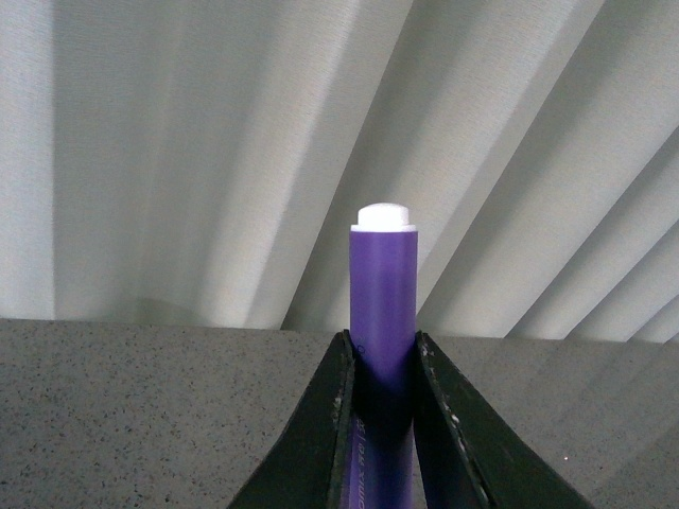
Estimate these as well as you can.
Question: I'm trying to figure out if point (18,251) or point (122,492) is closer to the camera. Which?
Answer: Closer: point (122,492)

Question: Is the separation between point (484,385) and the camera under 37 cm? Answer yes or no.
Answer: no

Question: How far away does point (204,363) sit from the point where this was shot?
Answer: Approximately 36.0 cm.

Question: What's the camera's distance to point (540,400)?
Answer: It's 49.6 cm away.

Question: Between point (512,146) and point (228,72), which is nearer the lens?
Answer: Going with point (228,72).

